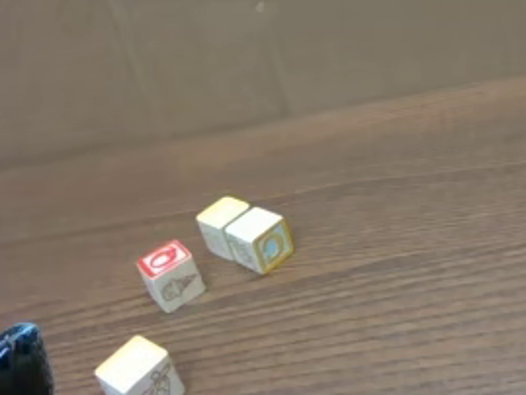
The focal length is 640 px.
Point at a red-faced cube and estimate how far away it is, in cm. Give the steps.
Position in the image: (169, 266)
Edges: (158, 249), (184, 302)
Size in the image = √((184 - 158)² + (302 - 249)²) = 59 px
True size ≈ 3.9 cm
Depth = focal length · true size / size in the image = 640 · 3.9 / 59 = 42.3 cm
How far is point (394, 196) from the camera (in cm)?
47.6
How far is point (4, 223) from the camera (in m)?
0.590
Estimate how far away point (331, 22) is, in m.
0.610
